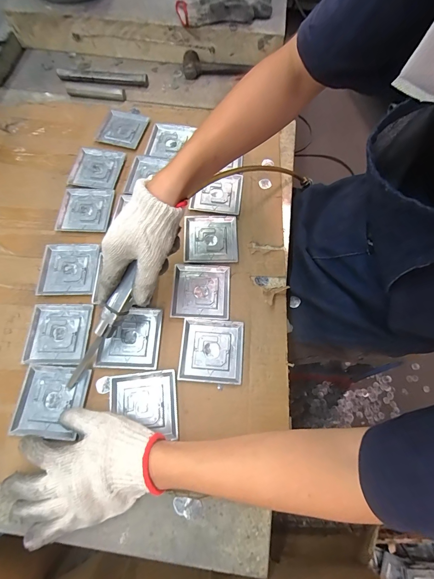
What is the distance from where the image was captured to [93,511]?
1.046ft

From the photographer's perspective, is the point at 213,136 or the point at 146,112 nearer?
the point at 213,136

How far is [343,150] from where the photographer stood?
4.538ft

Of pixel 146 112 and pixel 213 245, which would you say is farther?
pixel 146 112

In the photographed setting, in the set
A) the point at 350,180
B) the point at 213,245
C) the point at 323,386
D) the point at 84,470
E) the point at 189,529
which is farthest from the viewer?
the point at 323,386

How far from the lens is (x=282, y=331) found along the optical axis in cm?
42.9

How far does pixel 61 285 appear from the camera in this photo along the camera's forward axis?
0.45m

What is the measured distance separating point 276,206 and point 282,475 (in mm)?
409

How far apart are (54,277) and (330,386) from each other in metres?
0.99

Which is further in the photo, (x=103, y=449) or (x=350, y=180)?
(x=350, y=180)

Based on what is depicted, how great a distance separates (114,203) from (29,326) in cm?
24.7

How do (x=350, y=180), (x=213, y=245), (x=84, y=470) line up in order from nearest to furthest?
(x=84, y=470) < (x=213, y=245) < (x=350, y=180)

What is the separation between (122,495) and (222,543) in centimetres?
13.4

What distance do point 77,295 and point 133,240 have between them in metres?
0.19

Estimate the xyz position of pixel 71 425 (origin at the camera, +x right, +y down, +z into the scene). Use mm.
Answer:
(-181, 169, 348)

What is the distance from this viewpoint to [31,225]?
0.49m

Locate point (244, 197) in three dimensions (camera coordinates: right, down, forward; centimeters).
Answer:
(5.0, -16.7, 51.0)

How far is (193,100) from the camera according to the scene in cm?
60.9

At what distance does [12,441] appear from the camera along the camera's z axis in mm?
368

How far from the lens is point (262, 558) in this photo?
0.33 m

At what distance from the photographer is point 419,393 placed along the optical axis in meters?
1.07

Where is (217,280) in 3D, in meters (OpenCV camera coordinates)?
(0.001, -0.014, 0.452)

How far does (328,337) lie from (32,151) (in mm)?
662
